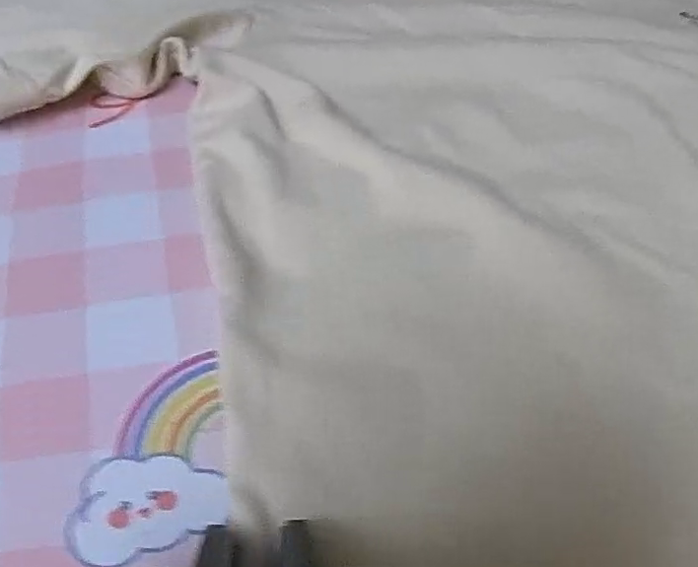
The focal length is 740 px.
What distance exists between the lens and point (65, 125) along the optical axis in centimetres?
28.5

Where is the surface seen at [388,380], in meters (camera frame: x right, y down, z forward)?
(0.011, 0.026, 0.200)

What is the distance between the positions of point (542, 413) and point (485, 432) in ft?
0.062

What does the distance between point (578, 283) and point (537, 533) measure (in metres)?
0.094

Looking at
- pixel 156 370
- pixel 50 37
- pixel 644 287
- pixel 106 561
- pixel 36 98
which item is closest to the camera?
pixel 106 561

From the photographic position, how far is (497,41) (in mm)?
360

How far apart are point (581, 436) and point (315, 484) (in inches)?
2.93

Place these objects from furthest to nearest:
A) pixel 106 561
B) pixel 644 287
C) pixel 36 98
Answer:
pixel 36 98
pixel 644 287
pixel 106 561

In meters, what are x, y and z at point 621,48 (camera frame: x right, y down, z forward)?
(0.151, -0.131, 0.376)

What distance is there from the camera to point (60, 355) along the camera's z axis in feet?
0.657

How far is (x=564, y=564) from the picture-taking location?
0.543 ft

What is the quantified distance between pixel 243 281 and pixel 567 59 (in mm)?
230

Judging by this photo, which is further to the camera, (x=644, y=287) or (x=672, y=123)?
(x=672, y=123)

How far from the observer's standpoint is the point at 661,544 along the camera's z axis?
0.171 metres

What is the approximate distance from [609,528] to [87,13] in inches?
13.80

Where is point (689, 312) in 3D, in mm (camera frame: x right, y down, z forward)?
(115, 7, 232)

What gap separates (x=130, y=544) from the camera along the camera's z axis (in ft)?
0.531

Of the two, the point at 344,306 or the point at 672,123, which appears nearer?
the point at 344,306

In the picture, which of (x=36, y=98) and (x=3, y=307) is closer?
(x=3, y=307)

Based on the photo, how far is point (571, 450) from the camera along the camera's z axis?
0.189m

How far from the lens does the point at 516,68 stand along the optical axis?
1.125 ft

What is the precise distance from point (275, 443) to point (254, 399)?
0.048 feet

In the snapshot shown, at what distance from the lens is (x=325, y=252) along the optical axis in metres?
0.234
